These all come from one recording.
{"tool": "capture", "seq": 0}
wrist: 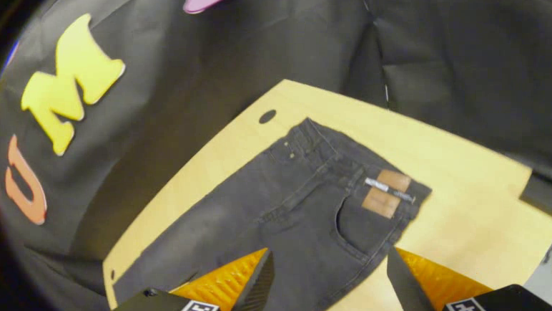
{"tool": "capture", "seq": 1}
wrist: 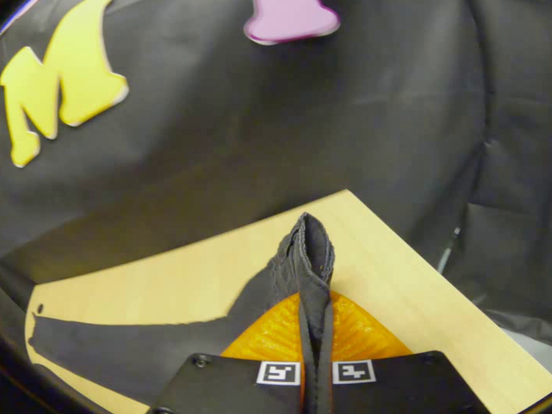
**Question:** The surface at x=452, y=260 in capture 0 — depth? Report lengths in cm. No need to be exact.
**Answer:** Approx. 16cm.

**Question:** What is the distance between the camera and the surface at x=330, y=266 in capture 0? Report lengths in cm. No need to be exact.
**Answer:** Approx. 23cm.

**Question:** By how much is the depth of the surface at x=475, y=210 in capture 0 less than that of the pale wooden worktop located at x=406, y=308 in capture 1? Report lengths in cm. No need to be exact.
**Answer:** 7cm.

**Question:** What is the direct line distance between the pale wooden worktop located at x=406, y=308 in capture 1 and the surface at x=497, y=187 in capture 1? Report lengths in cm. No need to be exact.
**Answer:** Approx. 55cm.

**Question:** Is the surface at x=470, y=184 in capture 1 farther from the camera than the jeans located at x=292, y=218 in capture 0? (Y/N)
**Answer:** Y.

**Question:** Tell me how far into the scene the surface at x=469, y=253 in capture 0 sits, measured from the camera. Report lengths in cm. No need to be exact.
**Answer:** Approx. 15cm.

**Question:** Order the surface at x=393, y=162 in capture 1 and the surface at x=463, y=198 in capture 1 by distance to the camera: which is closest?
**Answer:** The surface at x=393, y=162 in capture 1.

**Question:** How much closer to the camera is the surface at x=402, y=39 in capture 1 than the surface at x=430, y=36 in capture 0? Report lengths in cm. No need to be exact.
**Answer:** 20cm.

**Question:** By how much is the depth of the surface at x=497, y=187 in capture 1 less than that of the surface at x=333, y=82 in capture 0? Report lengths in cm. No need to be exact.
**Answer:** 22cm.

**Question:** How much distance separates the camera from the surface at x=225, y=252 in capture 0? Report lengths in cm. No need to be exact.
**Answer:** Approx. 33cm.

